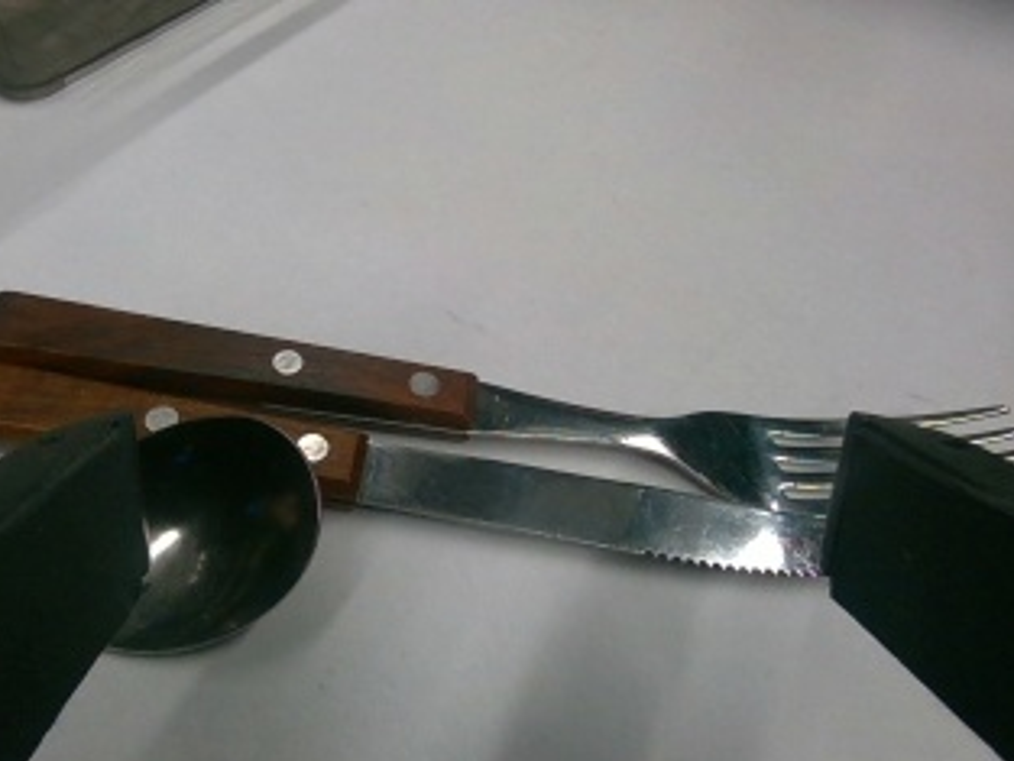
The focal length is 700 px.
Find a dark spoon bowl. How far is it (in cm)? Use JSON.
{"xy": [218, 526], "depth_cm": 11.4}
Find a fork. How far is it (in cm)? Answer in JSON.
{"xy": [636, 435], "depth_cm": 14.3}
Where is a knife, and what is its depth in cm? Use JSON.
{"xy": [575, 503], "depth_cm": 13.1}
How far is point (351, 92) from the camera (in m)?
0.209
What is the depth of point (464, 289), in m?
0.167
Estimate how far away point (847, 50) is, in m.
0.264
